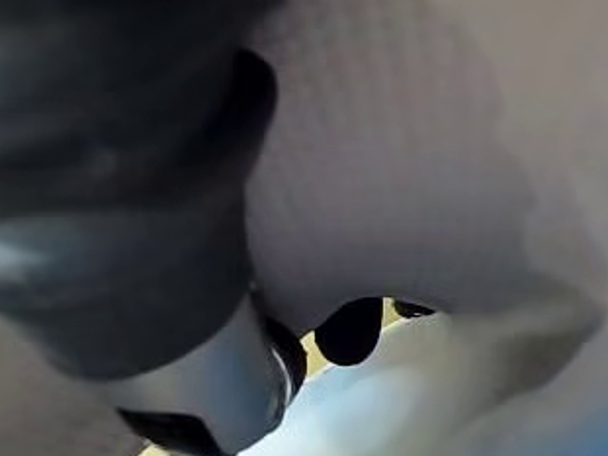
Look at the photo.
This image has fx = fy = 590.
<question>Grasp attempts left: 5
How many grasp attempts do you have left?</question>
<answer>I have 5 grasp attempts left.</answer>
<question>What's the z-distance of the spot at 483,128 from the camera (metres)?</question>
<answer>0.078</answer>
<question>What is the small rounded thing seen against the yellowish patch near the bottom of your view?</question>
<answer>A black, rounded shape, unclear what</answer>
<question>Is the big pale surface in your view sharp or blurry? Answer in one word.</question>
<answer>Blurry</answer>
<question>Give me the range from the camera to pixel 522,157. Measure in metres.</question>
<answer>0.083</answer>
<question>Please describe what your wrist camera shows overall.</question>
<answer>The view is a blurry close-up, mostly filled by a pale greyish surface with a faint texture. A dark, rounded object with a shiny silvery part at its lower end is on the left. Near the bottom there are some small black shapes against a yellowish patch, with a pale bluish-white area beside them.</answer>
